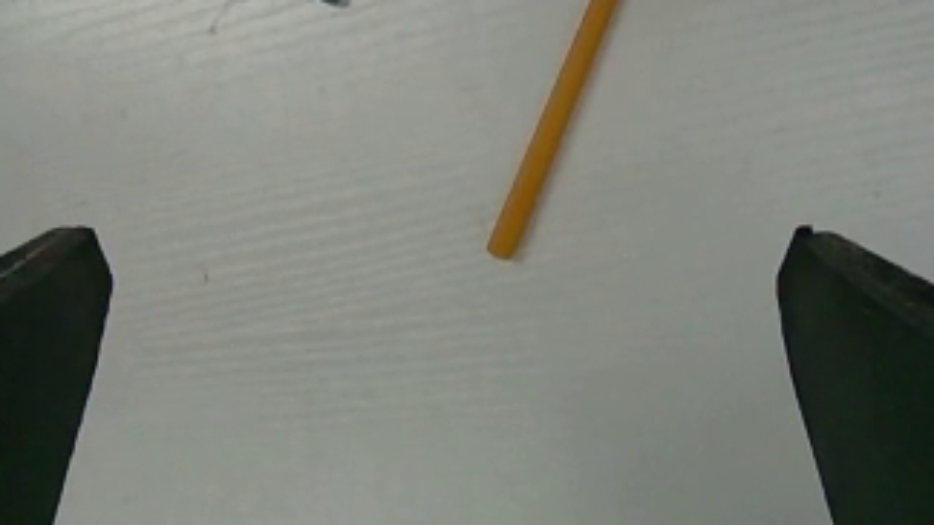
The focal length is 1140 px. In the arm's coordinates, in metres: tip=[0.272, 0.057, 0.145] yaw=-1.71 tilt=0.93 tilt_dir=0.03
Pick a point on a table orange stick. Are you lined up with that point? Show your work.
Table orange stick: at (537, 165)
Spot straight below the gripper: (570, 210)
Gap right in the picture ≈ -0.008 m
Gap up in the picture ≈ 0.011 m
Picture right, in the arm's axes = (cos(yaw), sin(yaw)) = (cos(-1.71), sin(-1.71)) = (-0.139, -0.990)
Picture up, in the arm's axes = (-sin(yaw), cos(yaw)) = (0.990, -0.139)
Move = gap right × picture right + gap up × picture up = -0.008 × (-0.139, -0.990) + 0.011 × (0.990, -0.139) = (0.012, 0.006) m
New position = tip + move = (0.272, 0.057) + (0.012, 0.006) = (0.284, 0.063) m
Length of the move = √(0.012² + 0.006²) = 0.013 m
Lined up (within 0.02 m)? 0.013 < 0.02, so yes
